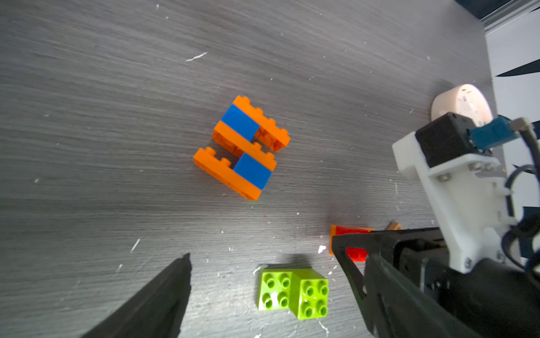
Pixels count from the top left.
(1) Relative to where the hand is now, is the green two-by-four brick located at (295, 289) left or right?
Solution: Right
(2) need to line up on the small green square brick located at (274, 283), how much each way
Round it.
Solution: 0 inches to the right, 4 inches down
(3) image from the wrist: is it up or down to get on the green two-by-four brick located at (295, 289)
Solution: Down
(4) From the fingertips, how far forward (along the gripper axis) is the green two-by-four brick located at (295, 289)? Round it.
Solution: 2 inches
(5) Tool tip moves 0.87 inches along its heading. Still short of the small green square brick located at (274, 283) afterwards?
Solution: Yes
